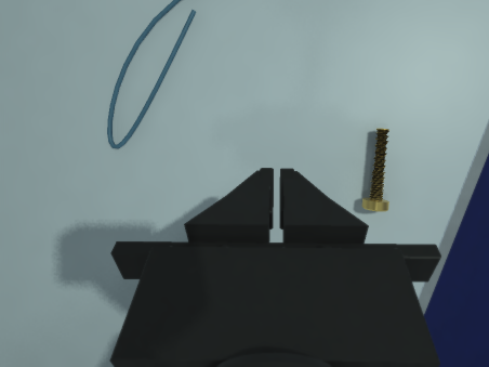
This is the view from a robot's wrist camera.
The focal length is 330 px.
**Question:** need to line the fingers up with point (208, 114), which way, left or right?
**Answer:** left

**Question:** Give the lateral move that would center the gripper on the bolt at (378, 175). A rough figure will do.
**Answer:** right 73mm

**Question:** State the lateral offset of point (74, 297) with respect to the gripper tips. A rough figure will do.
**Answer:** left 169mm

**Question:** How far off is point (425, 142) from the hand's fingertips? A rough figure will do.
**Answer:** 146mm

**Question:** If the end effector travels 110mm straight along where it's pointed, does it stop short of the bolt at (378, 175)?
**Answer:** no

